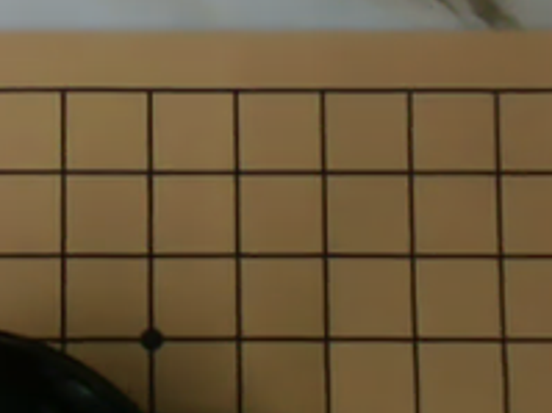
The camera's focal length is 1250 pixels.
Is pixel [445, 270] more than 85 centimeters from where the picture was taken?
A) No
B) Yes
A) No
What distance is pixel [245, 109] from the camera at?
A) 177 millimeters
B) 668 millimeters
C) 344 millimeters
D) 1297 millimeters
C) 344 millimeters
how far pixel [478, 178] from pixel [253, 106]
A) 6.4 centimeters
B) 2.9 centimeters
A) 6.4 centimeters
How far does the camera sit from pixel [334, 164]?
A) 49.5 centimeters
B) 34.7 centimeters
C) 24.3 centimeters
B) 34.7 centimeters
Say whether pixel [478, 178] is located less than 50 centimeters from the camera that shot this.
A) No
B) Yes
B) Yes
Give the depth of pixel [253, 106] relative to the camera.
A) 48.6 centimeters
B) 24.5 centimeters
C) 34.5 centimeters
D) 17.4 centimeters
C) 34.5 centimeters
